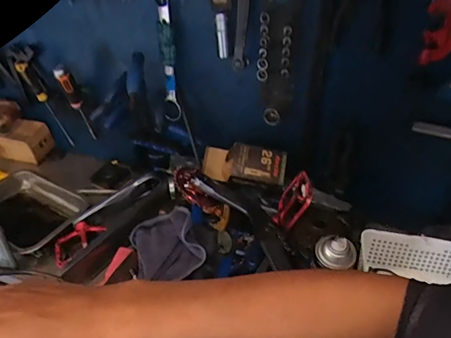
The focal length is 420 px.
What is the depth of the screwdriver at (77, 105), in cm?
100.0
